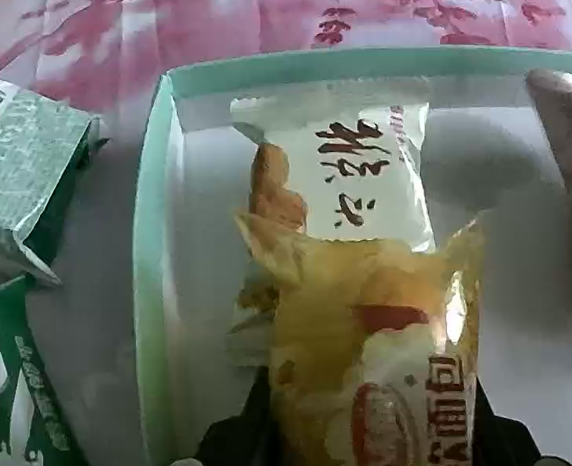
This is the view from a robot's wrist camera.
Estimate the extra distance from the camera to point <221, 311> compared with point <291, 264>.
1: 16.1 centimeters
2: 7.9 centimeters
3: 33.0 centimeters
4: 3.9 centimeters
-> 4
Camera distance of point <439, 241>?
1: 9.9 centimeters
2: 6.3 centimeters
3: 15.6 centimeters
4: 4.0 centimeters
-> 3
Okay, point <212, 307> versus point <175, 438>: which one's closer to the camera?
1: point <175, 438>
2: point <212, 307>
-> 1
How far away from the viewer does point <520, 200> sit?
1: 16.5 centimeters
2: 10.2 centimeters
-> 1
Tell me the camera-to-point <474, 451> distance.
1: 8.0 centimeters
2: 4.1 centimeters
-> 1
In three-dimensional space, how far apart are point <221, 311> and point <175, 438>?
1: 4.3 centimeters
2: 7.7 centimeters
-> 1
